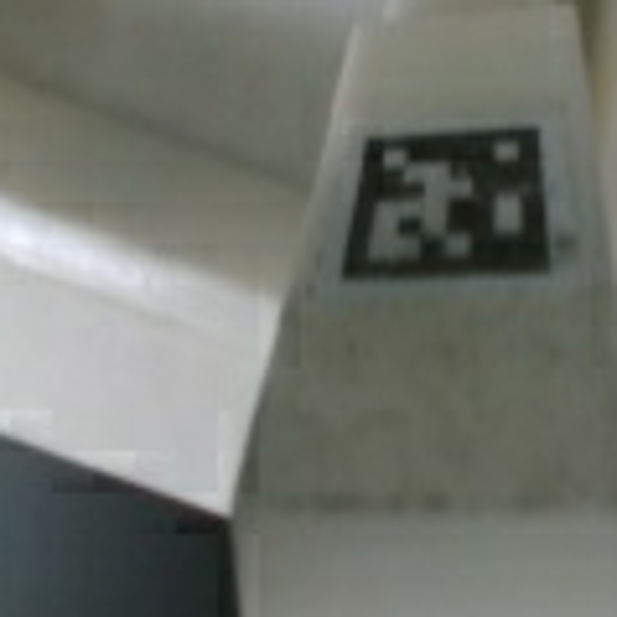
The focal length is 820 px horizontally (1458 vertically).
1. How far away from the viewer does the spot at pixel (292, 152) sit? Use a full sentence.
In camera coordinates, the spot at pixel (292, 152) has a depth of 6.0 inches.
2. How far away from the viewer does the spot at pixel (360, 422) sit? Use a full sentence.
In camera coordinates, the spot at pixel (360, 422) has a depth of 2.7 inches.
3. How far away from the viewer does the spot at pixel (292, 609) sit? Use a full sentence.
In camera coordinates, the spot at pixel (292, 609) has a depth of 2.6 inches.
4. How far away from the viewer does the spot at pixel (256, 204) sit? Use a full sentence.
In camera coordinates, the spot at pixel (256, 204) has a depth of 5.9 inches.
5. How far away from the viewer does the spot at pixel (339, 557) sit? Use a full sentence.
In camera coordinates, the spot at pixel (339, 557) has a depth of 2.6 inches.
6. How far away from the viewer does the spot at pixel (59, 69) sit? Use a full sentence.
In camera coordinates, the spot at pixel (59, 69) has a depth of 6.2 inches.
